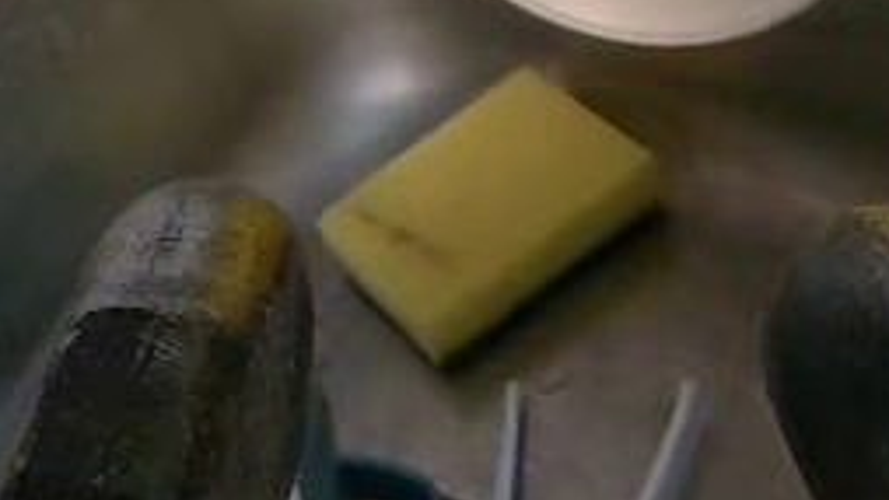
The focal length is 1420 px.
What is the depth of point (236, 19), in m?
0.483
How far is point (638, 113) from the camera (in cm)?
48.0
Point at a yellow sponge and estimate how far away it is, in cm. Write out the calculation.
Pixel: (523, 180)
Edges: (371, 296), (600, 123)
Span in the image = √((600 - 371)² + (296 - 123)²) = 287 px
Physical span ≈ 9.5 cm
Distance = focal length · physical span / span in the image = 1420 · 9.5 / 287 = 47.0 cm
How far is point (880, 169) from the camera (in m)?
0.427
